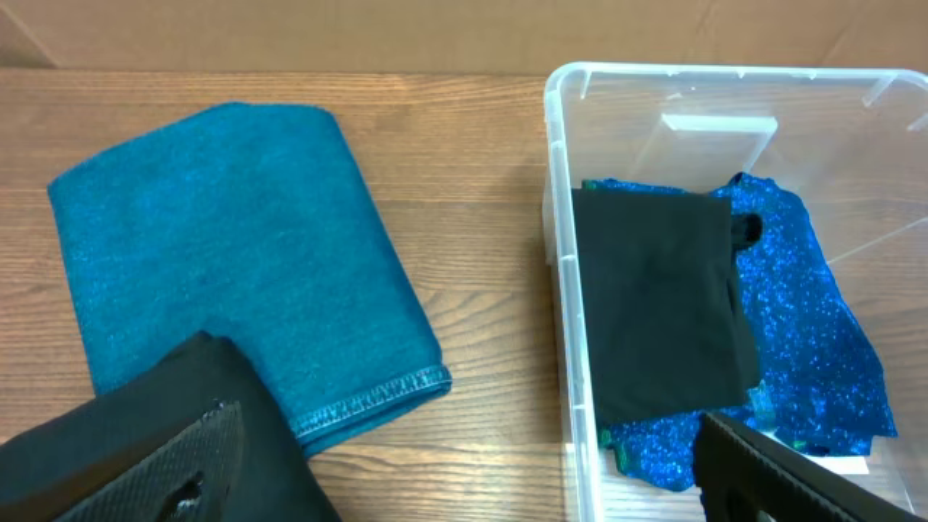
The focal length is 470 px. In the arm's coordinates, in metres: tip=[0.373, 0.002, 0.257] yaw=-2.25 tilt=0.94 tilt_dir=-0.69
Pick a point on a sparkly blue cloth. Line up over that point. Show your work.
Sparkly blue cloth: at (819, 403)
Where the gripper would land: (454, 485)
Gap right in the picture ≈ 0.252 m
Gap up in the picture ≈ 0.051 m
Picture right, in the arm's axes = (cos(yaw), sin(yaw)) = (cos(-2.25), sin(-2.25)) = (-0.628, -0.778)
Picture up, in the arm's axes = (-sin(yaw), cos(yaw)) = (0.778, -0.628)
Move = gap right × picture right + gap up × picture up = 0.252 × (-0.628, -0.778) + 0.051 × (0.778, -0.628) = (-0.119, -0.228) m
Target = tip + move = (0.373, 0.002) + (-0.119, -0.228) = (0.254, -0.226) m
Length of the move = √((-0.119)² + (-0.228)²) = 0.257 m
Lined up already (within 0.02 m)? 0.257 ≥ 0.02, so no
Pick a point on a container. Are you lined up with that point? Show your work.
Container: at (677, 125)
Where the gripper would land: (454, 485)
Gap right in the picture ≈ 0.163 m
Gap up in the picture ≈ 0.242 m
Picture right, in the arm's axes = (cos(yaw), sin(yaw)) = (cos(-2.25), sin(-2.25)) = (-0.628, -0.778)
Picture up, in the arm's axes = (-sin(yaw), cos(yaw)) = (0.778, -0.628)
Move = gap right × picture right + gap up × picture up = 0.163 × (-0.628, -0.778) + 0.242 × (0.778, -0.628) = (0.086, -0.279) m
Target = tip + move = (0.373, 0.002) + (0.086, -0.279) = (0.459, -0.277) m
Length of the move = √(0.086² + (-0.279)²) = 0.292 m
Lined up (within 0.02 m)? 0.292 ≥ 0.02, so no
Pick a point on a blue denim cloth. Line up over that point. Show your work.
Blue denim cloth: at (224, 234)
Where the gripper would land: (454, 485)
Gap right in the picture ≈ -0.178 m
Gap up in the picture ≈ 0.168 m
Picture right, in the arm's axes = (cos(yaw), sin(yaw)) = (cos(-2.25), sin(-2.25)) = (-0.628, -0.778)
Picture up, in the arm's axes = (-sin(yaw), cos(yaw)) = (0.778, -0.628)
Move = gap right × picture right + gap up × picture up = -0.178 × (-0.628, -0.778) + 0.168 × (0.778, -0.628) = (0.242, 0.033) m
Target = tip + move = (0.373, 0.002) + (0.242, 0.033) = (0.615, 0.035) m
Length of the move = √(0.242² + 0.033²) = 0.244 m
Lined up already (within 0.02 m)? 0.244 ≥ 0.02, so no
